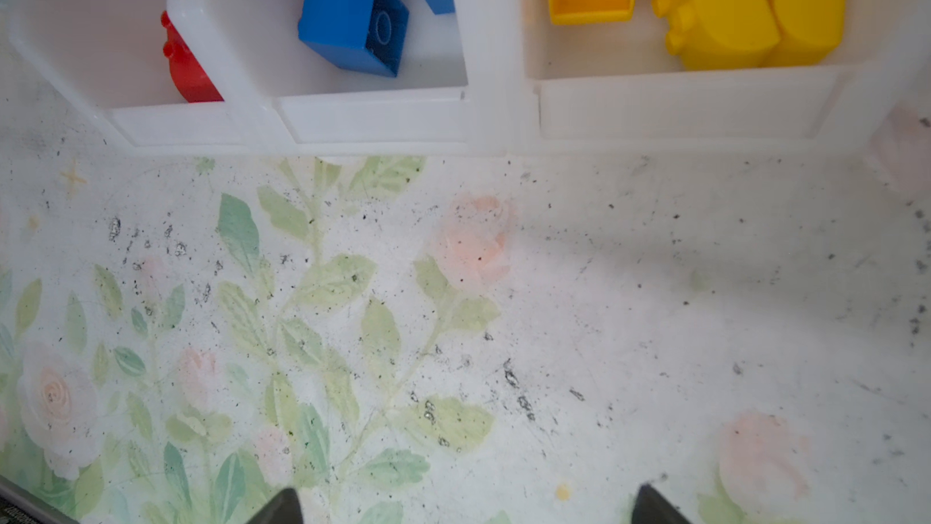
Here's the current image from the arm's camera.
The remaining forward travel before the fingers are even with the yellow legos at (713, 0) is 0.100 meters.
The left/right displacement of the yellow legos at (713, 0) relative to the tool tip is 0.085 meters right.
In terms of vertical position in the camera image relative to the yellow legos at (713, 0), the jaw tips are further down.
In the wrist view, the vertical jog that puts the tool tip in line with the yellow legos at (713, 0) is 0.110 meters up.
